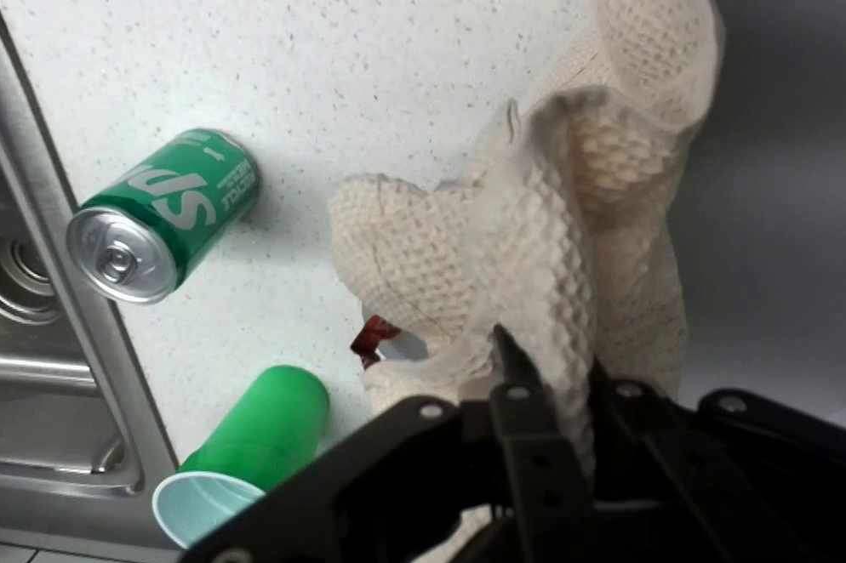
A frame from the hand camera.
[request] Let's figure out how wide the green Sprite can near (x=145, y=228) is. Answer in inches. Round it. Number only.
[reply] 2
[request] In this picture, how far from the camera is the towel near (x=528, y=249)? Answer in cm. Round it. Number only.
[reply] 14
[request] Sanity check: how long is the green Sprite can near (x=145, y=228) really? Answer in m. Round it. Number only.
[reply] 0.11
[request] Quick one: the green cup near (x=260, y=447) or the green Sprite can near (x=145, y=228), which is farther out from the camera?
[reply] green cup
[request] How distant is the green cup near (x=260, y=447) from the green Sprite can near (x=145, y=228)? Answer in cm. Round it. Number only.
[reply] 16
